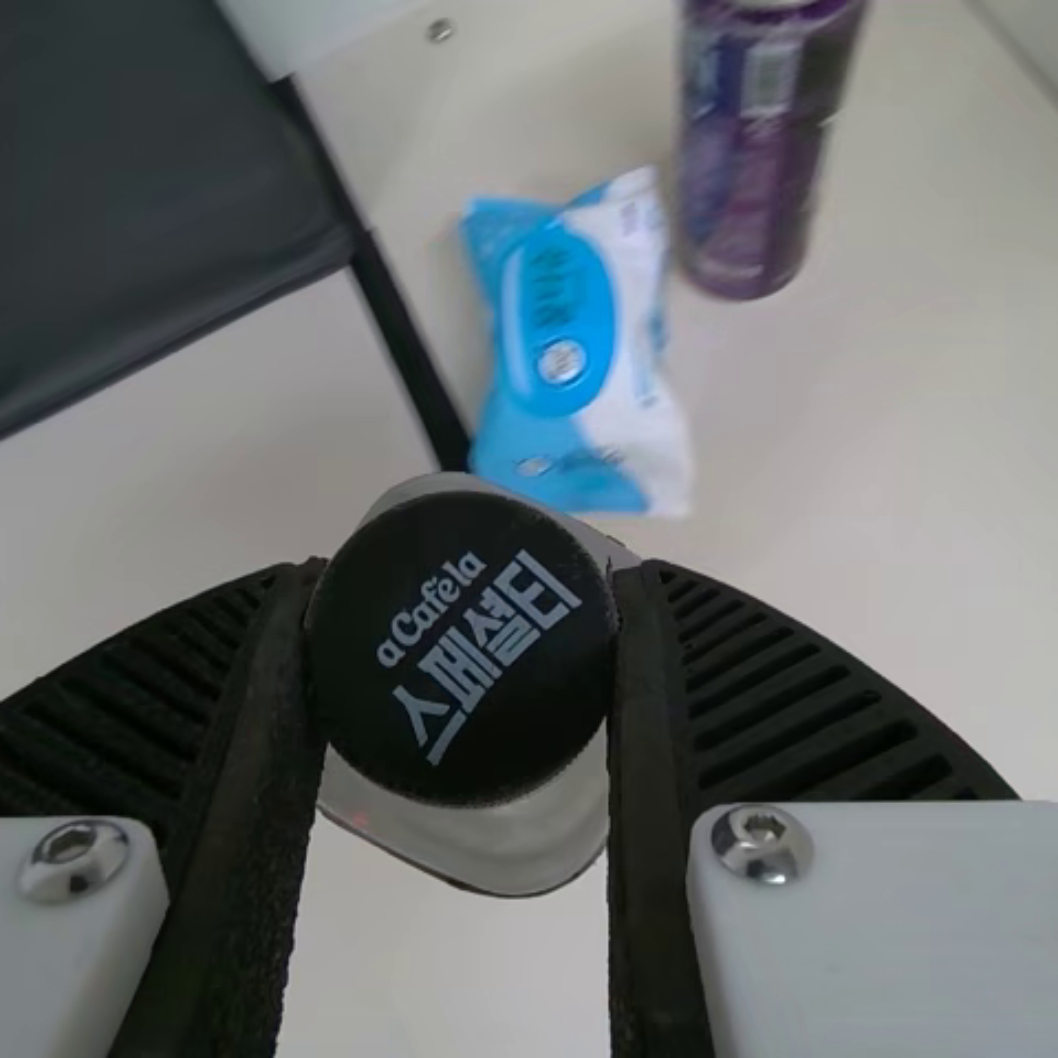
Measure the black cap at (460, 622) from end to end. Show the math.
Actual size ~ 3.6 cm
Endpoints: (460, 492), (460, 803)
Apparent size = 803 - 492 = 311 px
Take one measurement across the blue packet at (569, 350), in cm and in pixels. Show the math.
Actual size ~ 12.5 cm
Endpoints: (554, 205), (587, 512)
Apparent size = sqrt((587 - 554)**2 + (512 - 205)**2) = 309 px
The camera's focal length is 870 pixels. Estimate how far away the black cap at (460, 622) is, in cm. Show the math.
Distance = focal length * actual size / apparent size = 870 * 3.6 / 311 = 10.1 cm
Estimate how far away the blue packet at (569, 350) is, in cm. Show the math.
Distance = focal length * actual size / apparent size = 870 * 12.5 / 309 = 35.2 cm
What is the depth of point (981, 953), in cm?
5.4
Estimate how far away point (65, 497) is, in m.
0.402
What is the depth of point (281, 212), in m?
0.383
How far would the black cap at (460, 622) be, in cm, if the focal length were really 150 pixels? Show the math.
Distance = focal length * actual size / apparent size = 150 * 3.6 / 311 = 1.7 cm
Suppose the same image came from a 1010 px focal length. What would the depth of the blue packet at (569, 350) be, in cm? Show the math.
Distance = focal length * actual size / apparent size = 1010 * 12.5 / 309 = 40.9 cm
